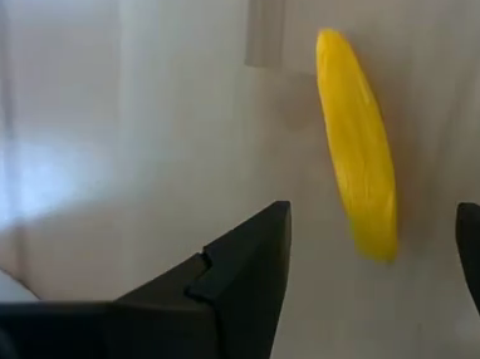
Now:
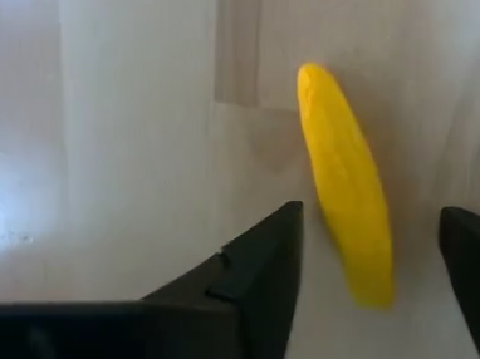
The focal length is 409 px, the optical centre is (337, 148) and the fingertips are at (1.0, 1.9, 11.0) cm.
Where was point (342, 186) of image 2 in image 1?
[352, 146]
